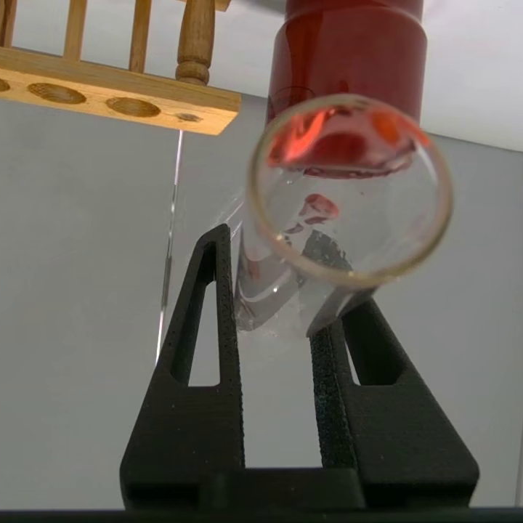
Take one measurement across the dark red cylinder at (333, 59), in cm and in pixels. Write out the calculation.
Real span ~ 7.3 cm
Opposite edges: (273, 59), (425, 60)
Span in pixels = sqrt((425 - 273)**2 + (60 - 59)**2) = 152 px
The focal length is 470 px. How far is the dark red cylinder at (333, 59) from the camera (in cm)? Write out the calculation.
Depth = focal length * real span / span in pixels = 470 * 7.3 / 152 = 22.6 cm
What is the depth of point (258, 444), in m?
0.45
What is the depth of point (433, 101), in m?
0.39
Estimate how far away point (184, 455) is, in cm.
7.1
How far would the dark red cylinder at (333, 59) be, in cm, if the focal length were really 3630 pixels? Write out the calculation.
Depth = focal length * real span / span in pixels = 3630 * 7.3 / 152 = 174.3 cm
